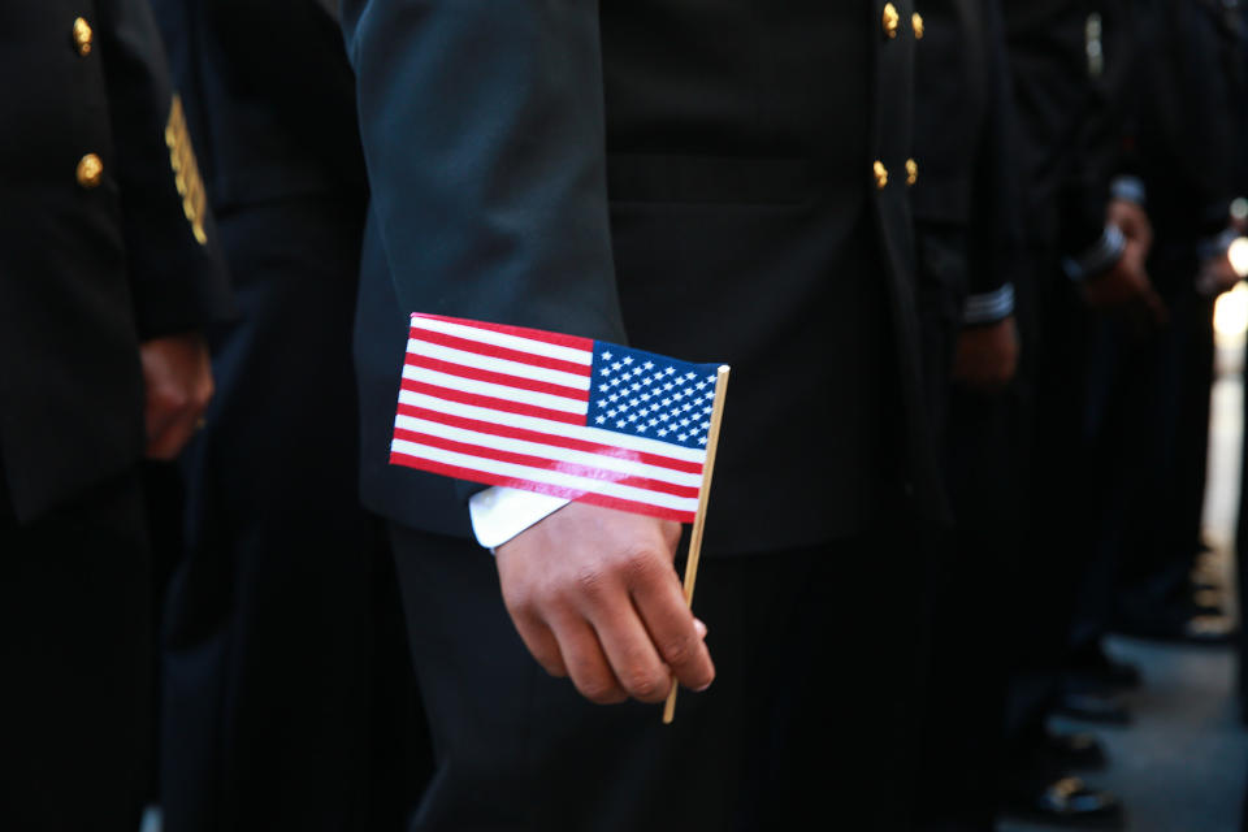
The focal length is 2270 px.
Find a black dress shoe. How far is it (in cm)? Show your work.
Location: (1093, 707)
Edges: (1058, 701), (1130, 715)
Size in pixels = sqrt((1130 - 1058)^2 + (715 - 701)^2) = 73 px
Real size: about 10.8 cm
Distance = focal length * real size / size in pixels = 2270 * 10.8 / 73 = 335.8 cm
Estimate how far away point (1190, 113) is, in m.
3.51
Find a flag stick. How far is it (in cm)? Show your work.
Location: (702, 514)
Edges: (666, 724), (726, 365)
Size in pixels = sqrt((726 - 666)^2 + (724 - 365)^2) = 364 px
Real size: about 20.7 cm
Distance = focal length * real size / size in pixels = 2270 * 20.7 / 364 = 129.1 cm
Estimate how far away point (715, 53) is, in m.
1.43
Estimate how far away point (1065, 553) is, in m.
3.25
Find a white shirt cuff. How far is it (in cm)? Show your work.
Location: (508, 512)
Edges: (472, 521), (571, 501)
Size in pixels = sqrt((571 - 472)^2 + (521 - 501)^2) = 101 px
Real size: about 5.6 cm
Distance = focal length * real size / size in pixels = 2270 * 5.6 / 101 = 125.9 cm
